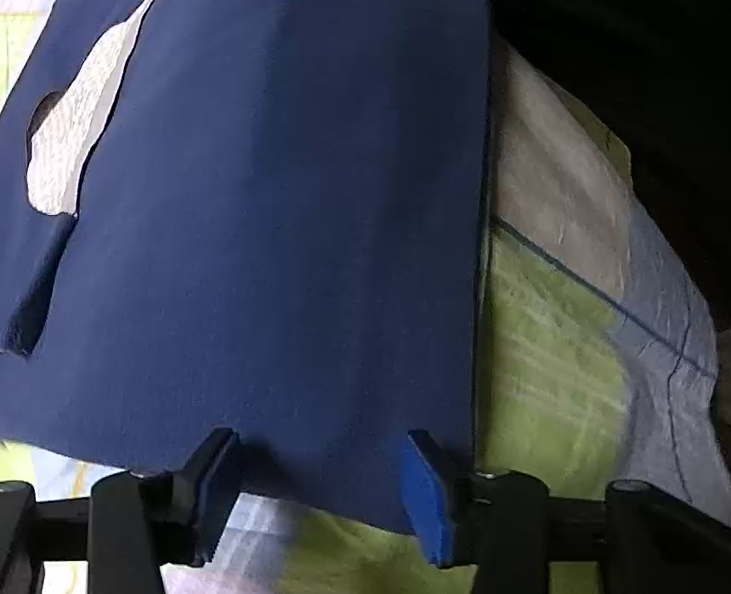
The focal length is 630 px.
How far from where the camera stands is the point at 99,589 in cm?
6.5

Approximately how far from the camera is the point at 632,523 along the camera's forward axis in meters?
0.082

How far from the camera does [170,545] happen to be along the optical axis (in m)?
0.094

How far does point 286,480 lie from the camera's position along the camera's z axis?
15.3 cm

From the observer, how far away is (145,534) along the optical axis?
8.0 cm

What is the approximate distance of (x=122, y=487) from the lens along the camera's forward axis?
9.4 centimetres

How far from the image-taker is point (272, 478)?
0.154 m
